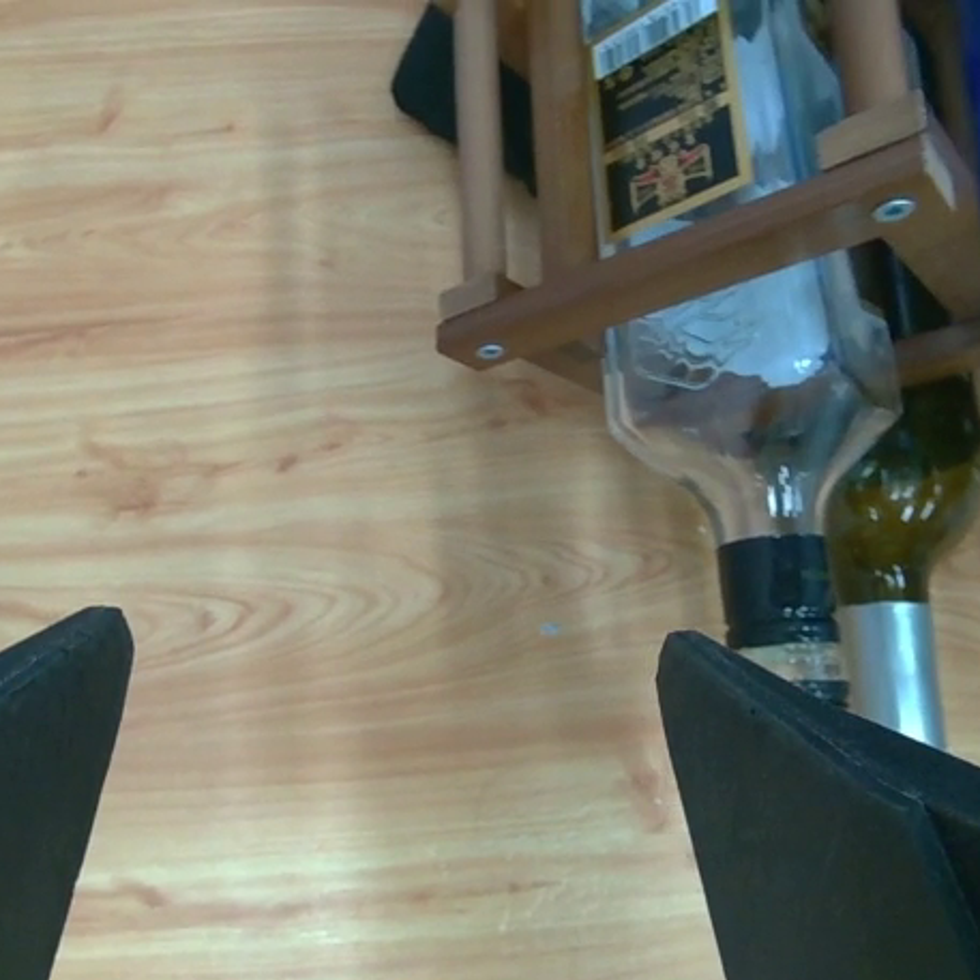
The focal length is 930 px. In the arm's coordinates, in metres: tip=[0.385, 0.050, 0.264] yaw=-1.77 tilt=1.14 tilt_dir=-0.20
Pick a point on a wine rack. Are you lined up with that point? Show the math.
Wine rack: pixel (891, 191)
Spot straight below the gripper: (392, 722)
Gap right in the picture ≈ 0.098 m
Gap up in the picture ≈ 0.091 m
Picture right, in the arm's axes = (cos(yaw), sin(yaw)) = (cos(-1.77), sin(-1.77)) = (-0.198, -0.980)
Picture up, in the arm's axes = (-sin(yaw), cos(yaw)) = (0.980, -0.198)
Move = gap right × picture right + gap up × picture up = 0.098 × (-0.198, -0.980) + 0.091 × (0.980, -0.198) = (0.070, -0.114) m
Goal = tip + move = (0.385, 0.050) + (0.070, -0.114) = (0.455, -0.064) m
Distance to move = √(0.070² + (-0.114)²) = 0.134 m
Lined up (within 0.02 m)? 0.134 ≥ 0.02, so no
